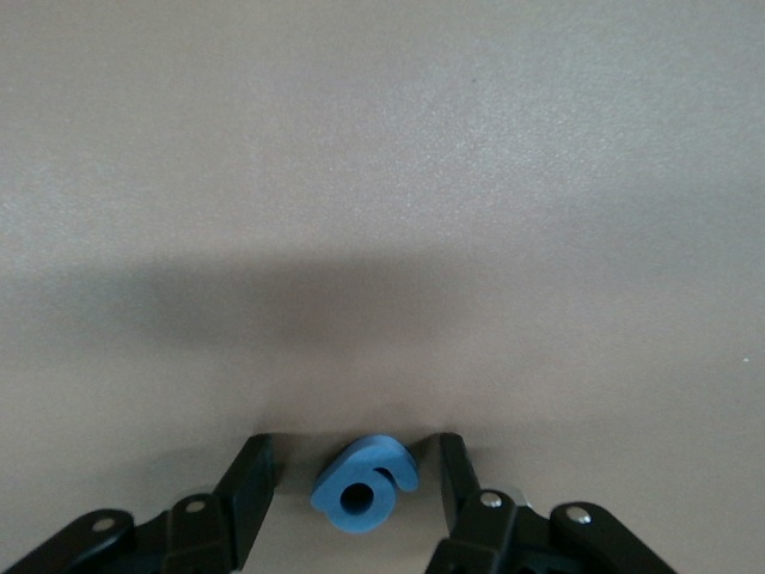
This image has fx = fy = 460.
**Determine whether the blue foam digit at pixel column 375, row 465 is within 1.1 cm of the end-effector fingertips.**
no

